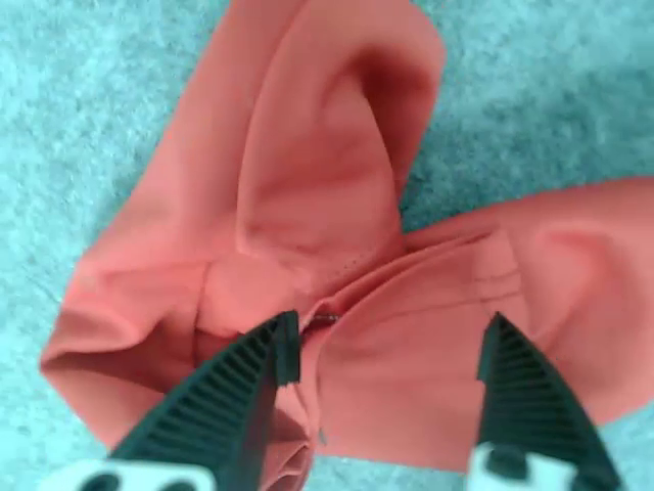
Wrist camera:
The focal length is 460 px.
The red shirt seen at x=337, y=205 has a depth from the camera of fifteen centimetres.
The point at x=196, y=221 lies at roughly sixteen centimetres from the camera.
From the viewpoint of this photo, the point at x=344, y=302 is sixteen centimetres away.
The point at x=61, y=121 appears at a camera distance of seventeen centimetres.
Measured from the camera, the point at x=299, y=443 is eighteen centimetres away.
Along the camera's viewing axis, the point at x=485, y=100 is seventeen centimetres out.
